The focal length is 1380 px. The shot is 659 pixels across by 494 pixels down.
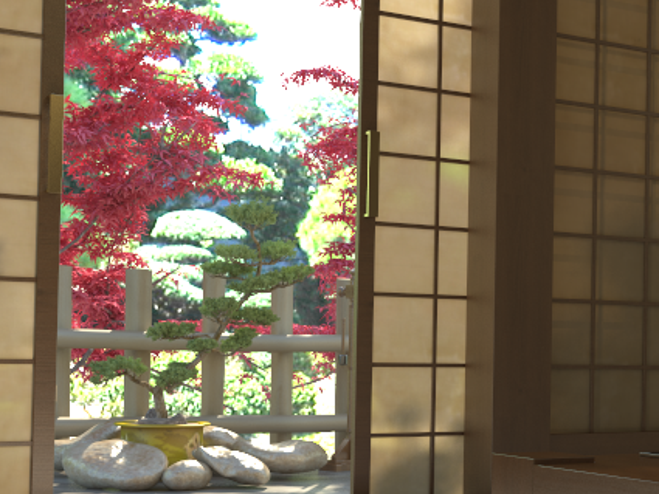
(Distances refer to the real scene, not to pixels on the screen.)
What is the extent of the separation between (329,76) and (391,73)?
162 inches

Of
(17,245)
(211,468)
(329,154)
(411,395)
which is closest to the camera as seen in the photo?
(17,245)

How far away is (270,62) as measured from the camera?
1139 cm

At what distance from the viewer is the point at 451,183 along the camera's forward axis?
5041 mm

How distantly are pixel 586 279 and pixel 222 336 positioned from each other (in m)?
2.64

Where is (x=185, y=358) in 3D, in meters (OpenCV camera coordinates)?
(-1.12, 0.88, 11.04)

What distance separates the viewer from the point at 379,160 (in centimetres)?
485

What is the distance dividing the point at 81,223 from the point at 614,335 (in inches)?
152

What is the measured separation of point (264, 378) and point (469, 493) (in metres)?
6.35

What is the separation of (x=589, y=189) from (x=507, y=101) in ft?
1.74

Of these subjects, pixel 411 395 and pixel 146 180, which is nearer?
pixel 411 395

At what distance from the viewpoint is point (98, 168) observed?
824cm

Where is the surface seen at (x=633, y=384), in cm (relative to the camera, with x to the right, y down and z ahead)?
(118, 53, 523)

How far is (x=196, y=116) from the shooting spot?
8.29m

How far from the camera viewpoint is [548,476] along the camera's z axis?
7.37 feet

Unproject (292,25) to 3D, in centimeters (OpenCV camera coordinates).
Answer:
(-29, -180, 1145)

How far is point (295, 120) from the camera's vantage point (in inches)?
449

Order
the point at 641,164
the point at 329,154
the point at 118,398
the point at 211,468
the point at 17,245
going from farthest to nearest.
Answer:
the point at 118,398 → the point at 329,154 → the point at 211,468 → the point at 641,164 → the point at 17,245

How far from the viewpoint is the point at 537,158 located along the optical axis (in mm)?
4972

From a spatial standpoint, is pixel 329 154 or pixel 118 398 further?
pixel 118 398

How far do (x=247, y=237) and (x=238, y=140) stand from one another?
0.79 meters

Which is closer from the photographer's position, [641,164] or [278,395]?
[641,164]

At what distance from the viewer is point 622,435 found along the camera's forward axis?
16.9ft
